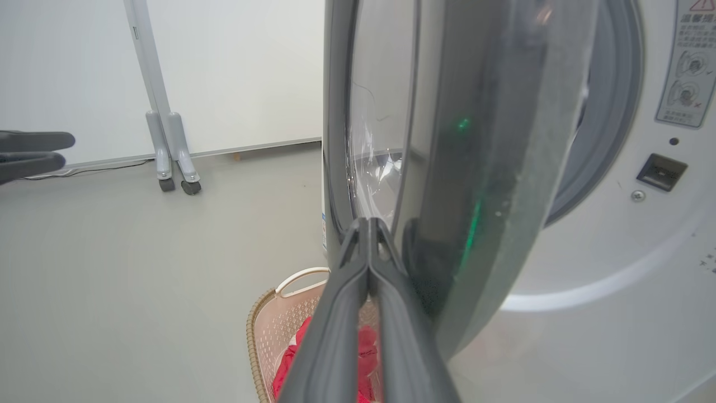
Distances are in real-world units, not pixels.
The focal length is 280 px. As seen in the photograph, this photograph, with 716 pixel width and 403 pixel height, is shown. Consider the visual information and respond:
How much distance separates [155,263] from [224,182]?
0.468 m

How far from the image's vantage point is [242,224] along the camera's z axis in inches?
32.39

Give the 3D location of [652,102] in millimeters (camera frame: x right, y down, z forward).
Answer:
(190, -78, 165)

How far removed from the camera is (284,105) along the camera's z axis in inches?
41.12

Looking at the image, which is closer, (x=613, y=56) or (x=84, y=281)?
(x=613, y=56)

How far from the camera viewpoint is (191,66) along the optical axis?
0.852 metres

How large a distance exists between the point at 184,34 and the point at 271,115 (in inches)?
13.49

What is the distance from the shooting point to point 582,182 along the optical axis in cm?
21.4

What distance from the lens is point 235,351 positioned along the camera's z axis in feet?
1.629

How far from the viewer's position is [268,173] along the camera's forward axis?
1.124 metres

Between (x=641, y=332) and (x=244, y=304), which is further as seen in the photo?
(x=244, y=304)

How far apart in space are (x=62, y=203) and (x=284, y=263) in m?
0.879

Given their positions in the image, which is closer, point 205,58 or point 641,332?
point 641,332

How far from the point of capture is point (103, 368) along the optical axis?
457mm

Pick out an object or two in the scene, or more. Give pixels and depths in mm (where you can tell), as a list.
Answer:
- door (481, 168)
- wheeled stand (168, 150): 928 mm
- grey gasket (610, 140): 191 mm

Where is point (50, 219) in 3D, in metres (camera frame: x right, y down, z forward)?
(-0.972, -0.017, 0.830)

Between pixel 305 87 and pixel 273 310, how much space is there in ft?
2.993

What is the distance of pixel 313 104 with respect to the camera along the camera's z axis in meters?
1.095
